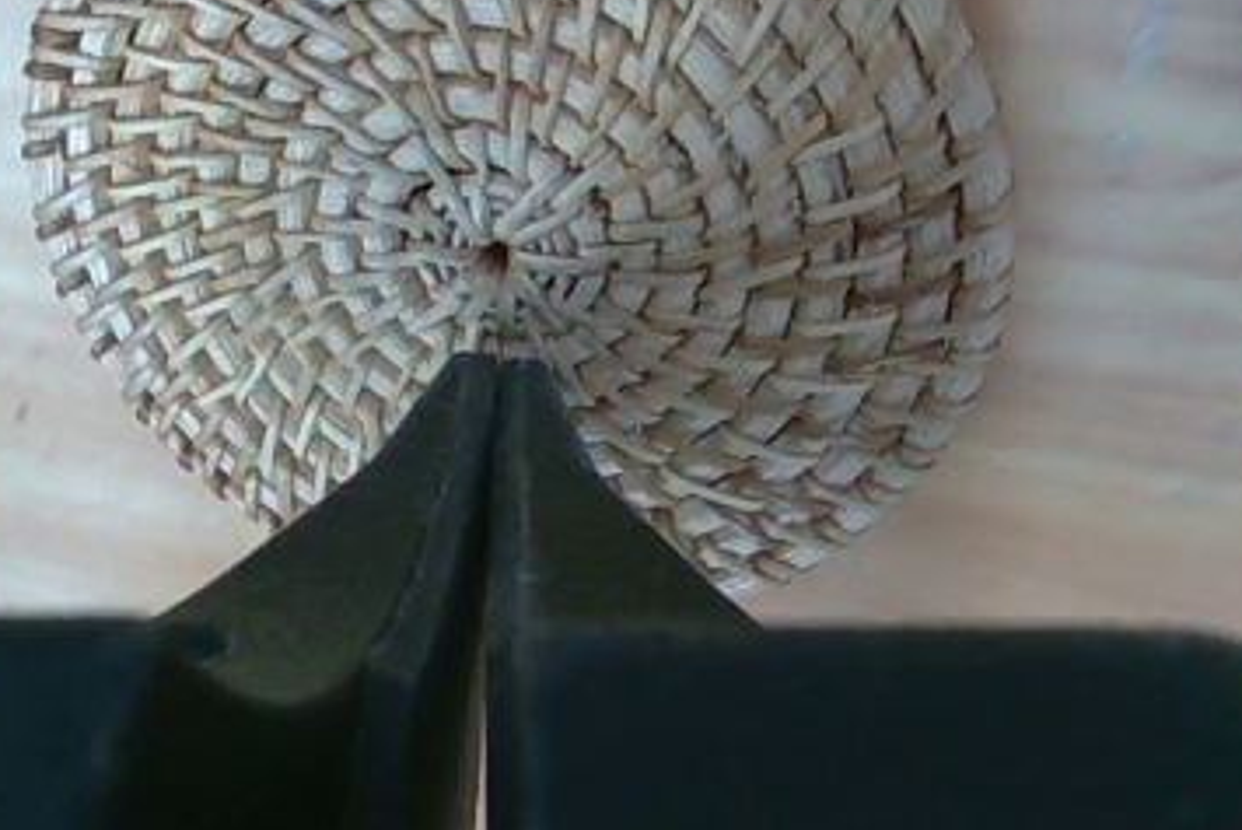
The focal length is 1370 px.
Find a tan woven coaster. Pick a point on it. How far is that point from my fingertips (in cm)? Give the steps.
Where the fingertips would meet: pixel (497, 395), depth ≈ 14.9 cm
Tan woven coaster: pixel (477, 29), depth ≈ 13.4 cm
Forward = object depth − fingertip depth = 13.4 − 14.9 = -1.5 cm
Right of the fingertips ≈ -0.1 cm
Down from the fingertips ≈ -3.8 cm
Distance = √(forward² + right² + down²) = √((-1.5)² + (-0.1)² + (-3.8)²) = 4.1 cm
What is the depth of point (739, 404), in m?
0.145
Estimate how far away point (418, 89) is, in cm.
13.8
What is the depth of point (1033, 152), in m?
0.133
